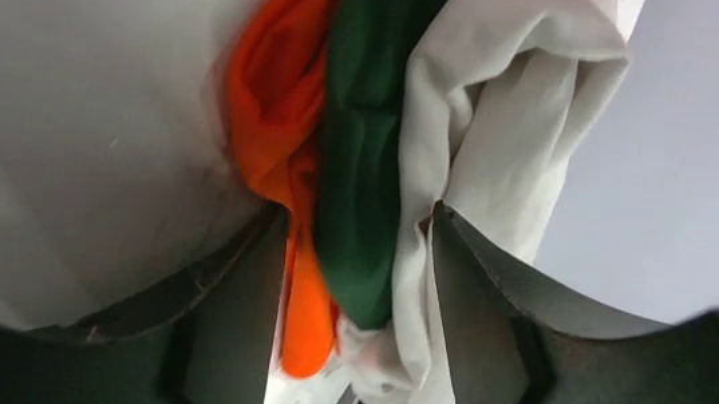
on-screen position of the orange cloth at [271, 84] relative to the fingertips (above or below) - Above.
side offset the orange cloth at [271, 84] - Left 1.7 centimeters.
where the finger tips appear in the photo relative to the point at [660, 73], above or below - Below.
